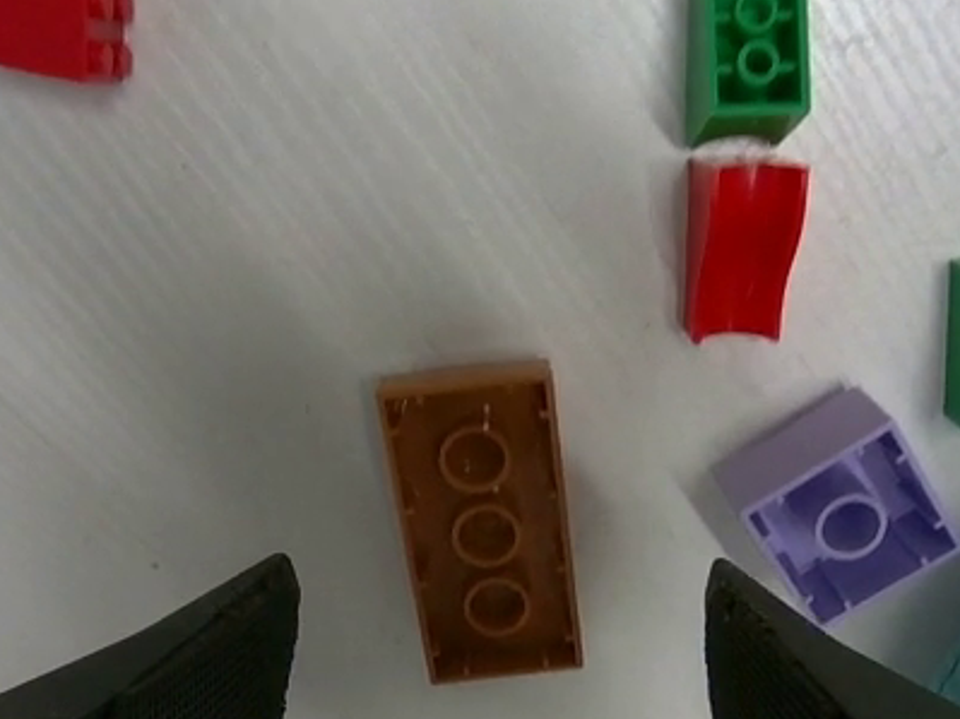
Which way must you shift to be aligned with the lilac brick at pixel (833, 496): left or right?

Right

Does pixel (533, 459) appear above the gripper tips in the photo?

Yes

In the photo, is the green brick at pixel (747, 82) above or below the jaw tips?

Above

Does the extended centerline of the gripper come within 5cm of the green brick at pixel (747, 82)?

No

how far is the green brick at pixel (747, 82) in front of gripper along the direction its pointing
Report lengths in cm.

5.6cm

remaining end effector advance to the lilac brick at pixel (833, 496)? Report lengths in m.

0.023m

